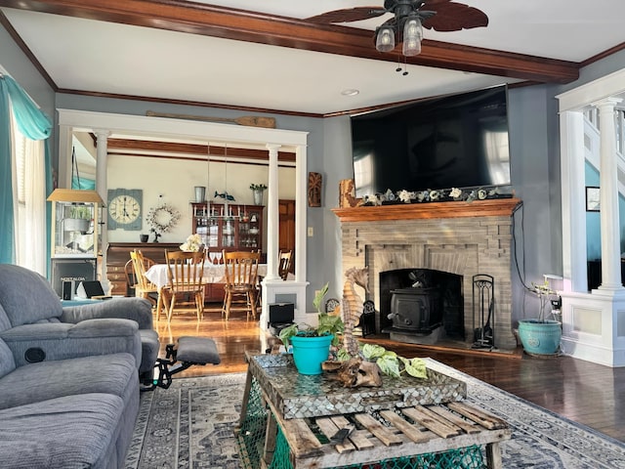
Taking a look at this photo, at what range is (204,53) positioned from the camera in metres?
4.00

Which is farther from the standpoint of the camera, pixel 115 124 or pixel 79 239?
pixel 115 124

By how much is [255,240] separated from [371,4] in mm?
6267

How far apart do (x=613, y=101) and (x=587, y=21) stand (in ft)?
3.18

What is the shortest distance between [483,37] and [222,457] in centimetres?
358

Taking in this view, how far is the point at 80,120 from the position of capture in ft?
16.4

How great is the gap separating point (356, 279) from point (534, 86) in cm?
382

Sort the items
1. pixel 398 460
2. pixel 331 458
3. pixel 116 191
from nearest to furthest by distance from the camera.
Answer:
pixel 331 458, pixel 398 460, pixel 116 191

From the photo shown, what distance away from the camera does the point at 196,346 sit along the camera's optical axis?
115 inches

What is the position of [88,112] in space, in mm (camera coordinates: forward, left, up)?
(5012, 2467, 1339)

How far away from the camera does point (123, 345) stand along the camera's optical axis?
2.45 metres

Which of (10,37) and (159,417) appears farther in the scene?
(10,37)

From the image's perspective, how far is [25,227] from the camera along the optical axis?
3.89m

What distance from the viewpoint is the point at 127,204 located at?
8570mm

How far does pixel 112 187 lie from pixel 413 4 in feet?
23.9

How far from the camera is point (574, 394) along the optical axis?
10.3 ft

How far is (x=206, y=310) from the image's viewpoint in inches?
283

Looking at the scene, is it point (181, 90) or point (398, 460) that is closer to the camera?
point (398, 460)

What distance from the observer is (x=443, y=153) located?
484 centimetres

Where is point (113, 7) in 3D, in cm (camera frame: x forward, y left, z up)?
(301, 131, 150)

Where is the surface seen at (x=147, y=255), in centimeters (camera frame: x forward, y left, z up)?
(823, 297, -38)

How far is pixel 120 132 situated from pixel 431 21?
3779mm

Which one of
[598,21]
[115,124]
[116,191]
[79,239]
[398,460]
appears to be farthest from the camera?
[116,191]
